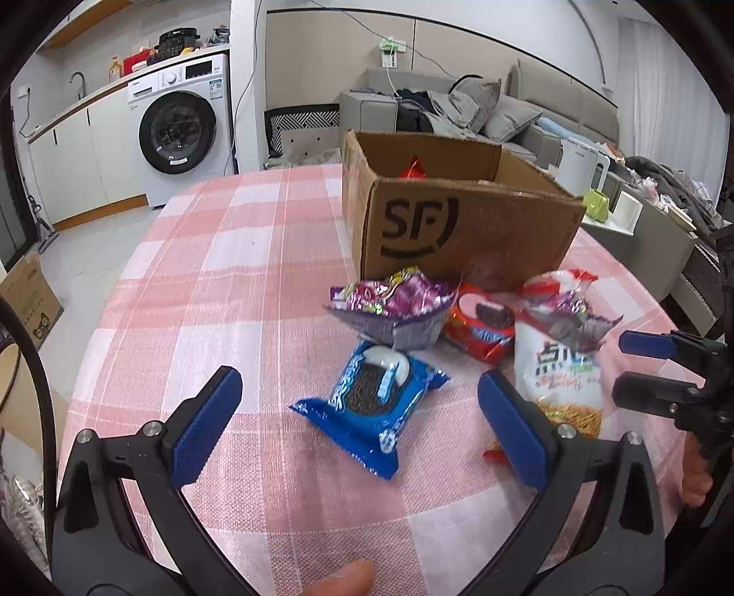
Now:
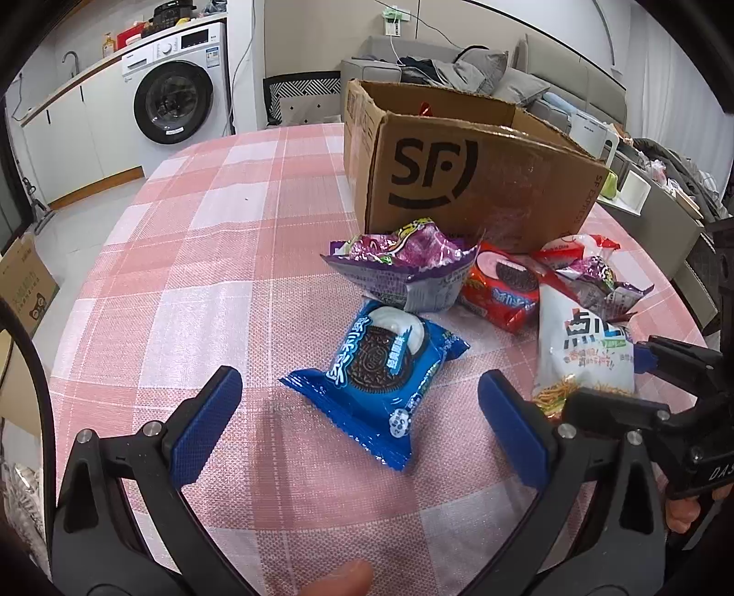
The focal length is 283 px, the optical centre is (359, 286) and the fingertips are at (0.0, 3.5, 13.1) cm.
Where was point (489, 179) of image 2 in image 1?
[469, 229]
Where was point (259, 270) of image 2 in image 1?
[267, 311]
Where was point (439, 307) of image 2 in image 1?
[423, 345]
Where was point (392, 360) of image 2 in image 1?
[382, 390]
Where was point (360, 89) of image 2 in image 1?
[355, 144]
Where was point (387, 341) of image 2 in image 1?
[378, 375]
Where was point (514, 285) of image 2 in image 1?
[491, 323]
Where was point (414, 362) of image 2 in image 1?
[400, 392]
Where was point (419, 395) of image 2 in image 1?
[405, 419]
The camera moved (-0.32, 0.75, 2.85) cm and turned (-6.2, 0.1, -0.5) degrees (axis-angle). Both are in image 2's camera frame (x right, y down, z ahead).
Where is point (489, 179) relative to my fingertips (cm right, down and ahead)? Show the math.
Match in image 1: (469, 229)
Lens distortion: too large to triangulate
Depth by eye ≈ 16.1 cm
Right of the camera ≈ 8.4 cm
Down from the camera ≈ -7.0 cm
From the fingertips = (right, down, depth) − fingertips = (8.4, -7.0, 16.1) − (0.0, 3.5, 13.1) = (8.4, -10.5, 3.0) cm
Is that point where the fingertips would close? no
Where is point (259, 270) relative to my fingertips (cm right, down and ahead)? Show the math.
Match in image 1: (267, 311)
Lens distortion: too large to triangulate
Depth by eye ≈ 19.6 cm
Right of the camera ≈ -7.3 cm
Down from the camera ≈ -1.2 cm
From the fingertips = (right, down, depth) − fingertips = (-7.3, -1.2, 19.6) − (0.0, 3.5, 13.1) = (-7.3, -4.7, 6.5) cm
Is that point where the fingertips would close? no
